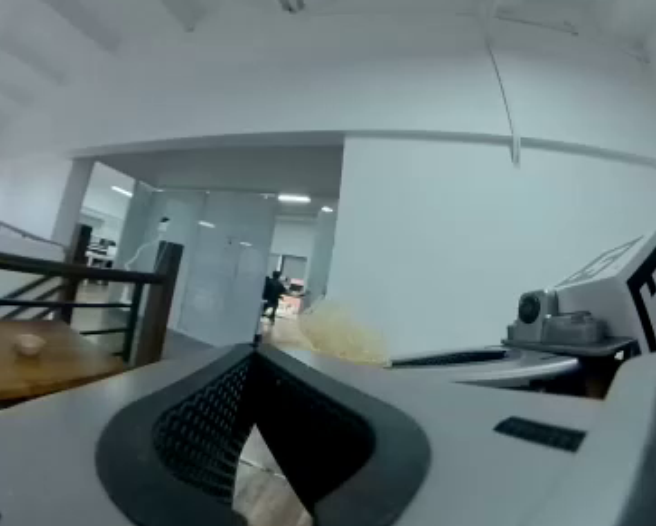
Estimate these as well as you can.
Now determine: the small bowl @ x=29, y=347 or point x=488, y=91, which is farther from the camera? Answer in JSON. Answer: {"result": "point x=488, y=91"}
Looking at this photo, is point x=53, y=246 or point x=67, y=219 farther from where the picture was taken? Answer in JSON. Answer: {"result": "point x=67, y=219"}
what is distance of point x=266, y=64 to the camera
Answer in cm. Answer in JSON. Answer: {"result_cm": 177}
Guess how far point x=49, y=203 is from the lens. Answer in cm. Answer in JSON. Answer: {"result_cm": 246}
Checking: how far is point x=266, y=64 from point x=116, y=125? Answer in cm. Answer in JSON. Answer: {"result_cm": 176}
